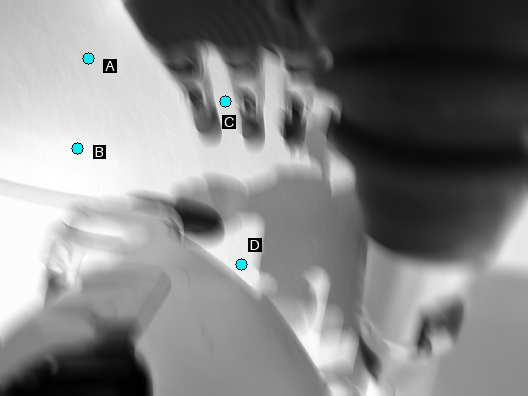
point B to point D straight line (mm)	426
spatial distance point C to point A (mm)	279
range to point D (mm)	689
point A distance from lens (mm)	587
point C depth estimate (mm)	679
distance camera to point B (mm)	577
